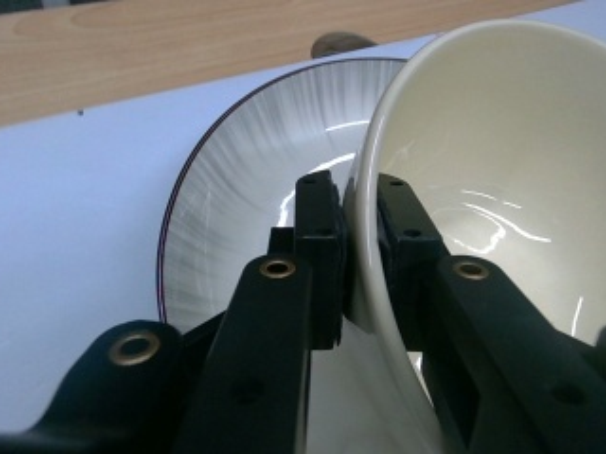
Give the depth of the plate seen at (241, 178) relative to the camera.
(A) 2.8 in
(B) 12.5 in
(C) 1.3 in
(D) 5.9 in
D
Give the depth of the bowl seen at (563, 190) relative to the camera.
(A) 5.0 in
(B) 8.6 in
(C) 14.9 in
A
Give the depth of the surface at (8, 345) relative to the camera.
(A) 10.9 in
(B) 22.8 in
(C) 5.2 in
(D) 48.0 in
C
Give the depth of the surface at (550, 114) relative to the camera.
(A) 27.3 in
(B) 4.6 in
(C) 15.1 in
(D) 8.4 in
B
